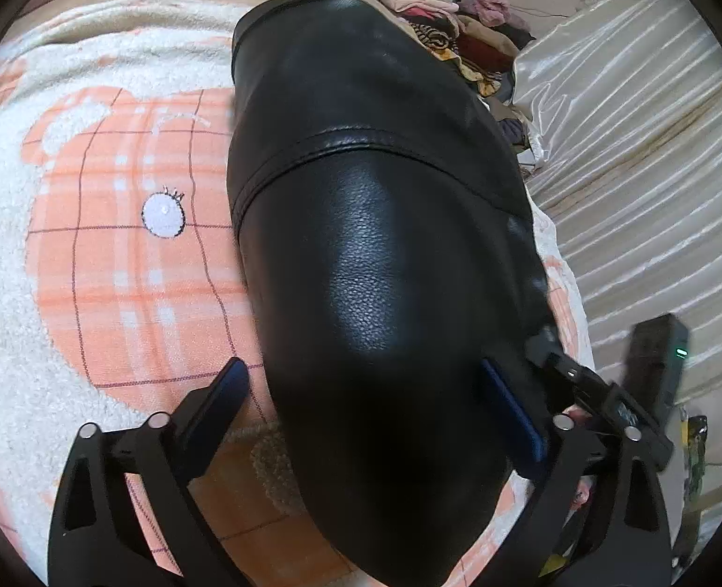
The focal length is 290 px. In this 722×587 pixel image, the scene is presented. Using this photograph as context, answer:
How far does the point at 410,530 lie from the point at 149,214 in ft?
0.595

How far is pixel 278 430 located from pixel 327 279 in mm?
80

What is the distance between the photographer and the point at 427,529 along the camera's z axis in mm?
80

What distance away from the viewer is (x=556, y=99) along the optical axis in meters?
1.000

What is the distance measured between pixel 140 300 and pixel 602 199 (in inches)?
61.74

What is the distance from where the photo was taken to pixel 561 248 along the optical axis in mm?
1229

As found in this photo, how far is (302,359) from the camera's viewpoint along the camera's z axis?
0.086 meters

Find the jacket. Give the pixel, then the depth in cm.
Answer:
[374,220], 8.4 cm

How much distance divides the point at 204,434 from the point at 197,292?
0.232 feet

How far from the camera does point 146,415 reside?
88 mm

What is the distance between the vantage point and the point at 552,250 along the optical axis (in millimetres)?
382

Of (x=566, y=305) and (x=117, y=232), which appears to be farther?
(x=566, y=305)

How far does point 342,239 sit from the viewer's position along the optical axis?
83 mm

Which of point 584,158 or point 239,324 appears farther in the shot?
point 584,158

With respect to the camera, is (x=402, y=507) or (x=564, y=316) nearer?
(x=402, y=507)

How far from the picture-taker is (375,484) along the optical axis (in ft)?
0.262

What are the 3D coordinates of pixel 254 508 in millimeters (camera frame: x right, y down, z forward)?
(-46, 95, 95)

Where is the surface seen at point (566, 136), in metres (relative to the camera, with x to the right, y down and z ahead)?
(1.050, -0.789, 1.032)
